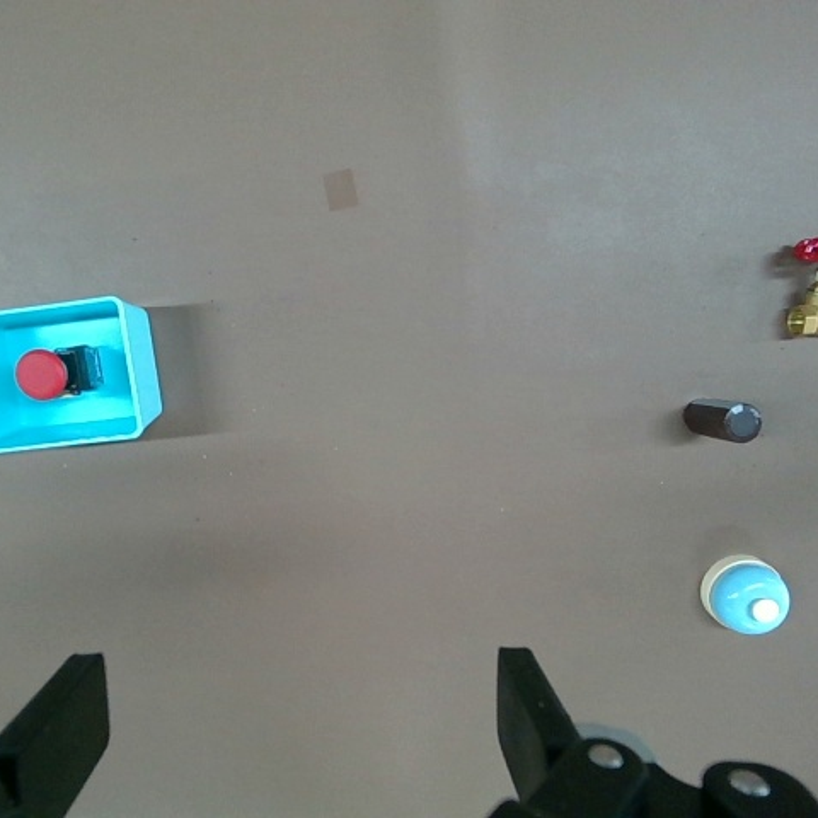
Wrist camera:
### How much further along its pointing direction must the tool tip go to reach the level of the red button? (Unit: cm) Digits only.
33.8

### What's the planar correction from the current tool axis to the red button? (Unit: cm) Digits only. Count right and down as positive.
-22.1, -6.7

